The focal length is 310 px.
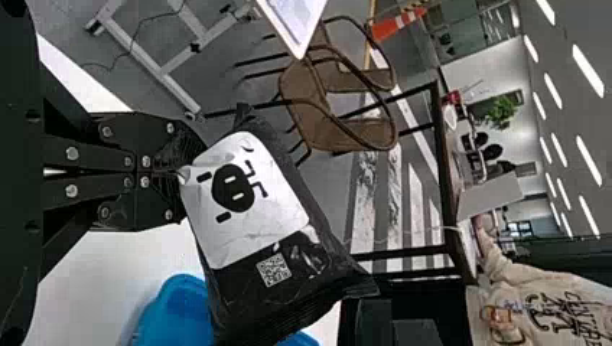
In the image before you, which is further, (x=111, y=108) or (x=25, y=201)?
(x=111, y=108)

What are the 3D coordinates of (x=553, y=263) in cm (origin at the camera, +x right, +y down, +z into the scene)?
(119.1, 44.1, 148.9)

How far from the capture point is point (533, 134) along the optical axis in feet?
28.46

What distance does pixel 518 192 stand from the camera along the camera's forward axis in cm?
117.4

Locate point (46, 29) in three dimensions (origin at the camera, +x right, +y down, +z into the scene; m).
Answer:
(-0.883, -0.486, 1.054)

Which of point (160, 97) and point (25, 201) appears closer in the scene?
point (25, 201)

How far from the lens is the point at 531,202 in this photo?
30.158 ft

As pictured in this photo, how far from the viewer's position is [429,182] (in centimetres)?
559.6

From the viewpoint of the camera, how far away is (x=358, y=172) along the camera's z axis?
3.02m

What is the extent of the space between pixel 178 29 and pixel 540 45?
30.251ft

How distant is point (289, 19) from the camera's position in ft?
3.29

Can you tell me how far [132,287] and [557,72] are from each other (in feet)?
29.77

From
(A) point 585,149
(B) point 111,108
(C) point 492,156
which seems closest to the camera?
(B) point 111,108

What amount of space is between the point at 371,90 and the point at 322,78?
11.76 inches

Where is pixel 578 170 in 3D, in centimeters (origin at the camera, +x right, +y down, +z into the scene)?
(604.6, -2.2, 687.9)

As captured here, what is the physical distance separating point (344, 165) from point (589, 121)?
5812 millimetres

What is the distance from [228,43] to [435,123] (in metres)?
1.29

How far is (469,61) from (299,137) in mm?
9799

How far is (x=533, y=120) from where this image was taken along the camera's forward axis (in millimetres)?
8657

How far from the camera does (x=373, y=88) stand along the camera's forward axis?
1722 millimetres

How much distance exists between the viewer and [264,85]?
2063 millimetres

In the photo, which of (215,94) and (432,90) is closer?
(215,94)

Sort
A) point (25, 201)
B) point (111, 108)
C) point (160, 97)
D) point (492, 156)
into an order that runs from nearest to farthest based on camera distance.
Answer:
point (25, 201)
point (111, 108)
point (160, 97)
point (492, 156)
